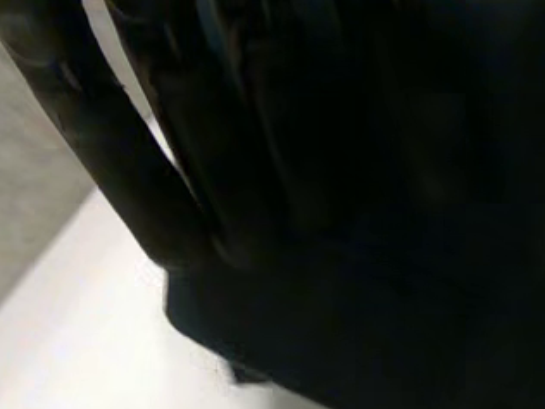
### From the camera, how far is the spot at (95, 239)? Answer in a sentence.
It's about 531mm away.

### From the camera, how far is the spot at (11, 392)? Answer in a sentence.
It's about 467mm away.

### From the camera, how far is the spot at (31, 311)? Answer in a sentence.
It's about 522mm away.

### From the camera, how far is the spot at (66, 197)? Answer in a sentence.
It's about 588mm away.

### From the camera, how far is the spot at (78, 235)? Answer in a sentence.
It's about 555mm away.

### From the camera, how far is the spot at (135, 309)? Answer in a sentence.
It's about 433mm away.

### If you measured straight from the spot at (130, 309) to the spot at (135, 309) with a ruler, what would you get? Tell me briefly.
Roughly 5mm in a straight line.

